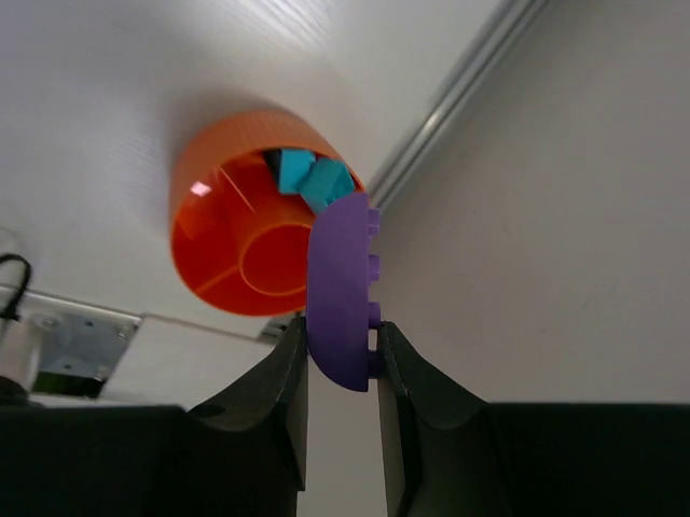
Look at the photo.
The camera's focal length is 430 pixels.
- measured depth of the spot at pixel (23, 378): 13.2 inches
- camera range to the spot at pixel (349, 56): 13.5 inches
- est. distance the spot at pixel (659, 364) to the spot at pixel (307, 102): 12.3 inches
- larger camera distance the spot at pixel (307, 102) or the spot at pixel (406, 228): the spot at pixel (406, 228)
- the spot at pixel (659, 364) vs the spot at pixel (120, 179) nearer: the spot at pixel (659, 364)
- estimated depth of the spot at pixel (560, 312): 12.2 inches
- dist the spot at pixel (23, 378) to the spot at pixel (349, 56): 14.5 inches
